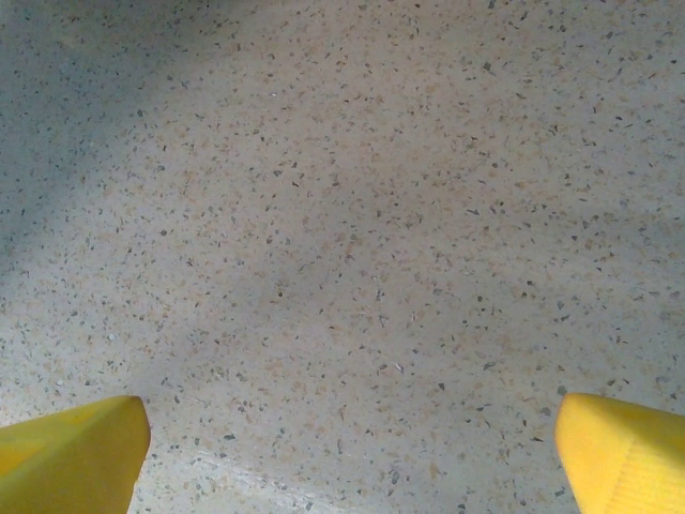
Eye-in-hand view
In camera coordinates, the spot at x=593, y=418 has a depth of 8.0 cm.
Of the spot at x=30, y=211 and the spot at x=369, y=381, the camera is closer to the spot at x=369, y=381.
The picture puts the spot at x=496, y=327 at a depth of 17.4 cm.
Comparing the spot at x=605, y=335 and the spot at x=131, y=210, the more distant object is the spot at x=131, y=210.
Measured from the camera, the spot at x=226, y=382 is 20.3 cm away.
